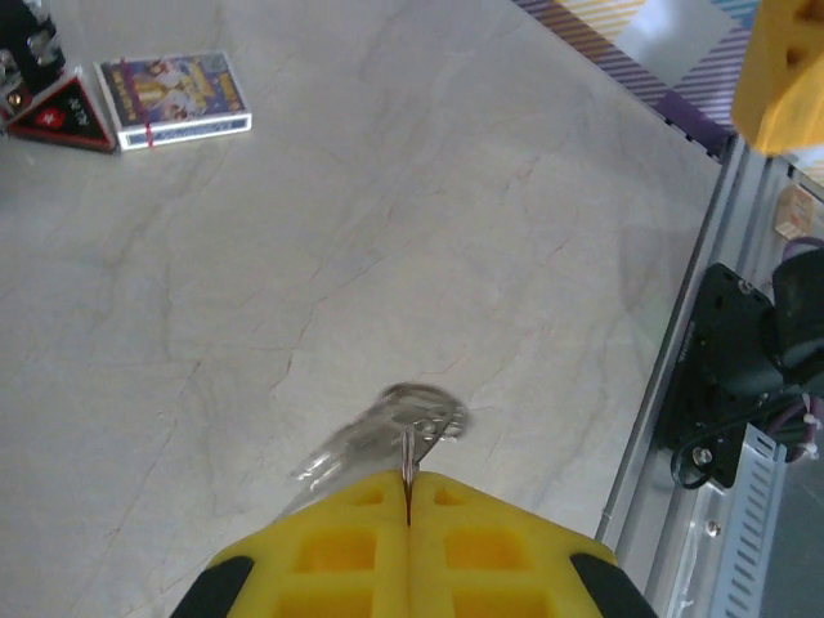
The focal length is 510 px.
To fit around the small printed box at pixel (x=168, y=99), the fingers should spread 8 cm.
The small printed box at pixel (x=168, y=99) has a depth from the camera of 34 cm.
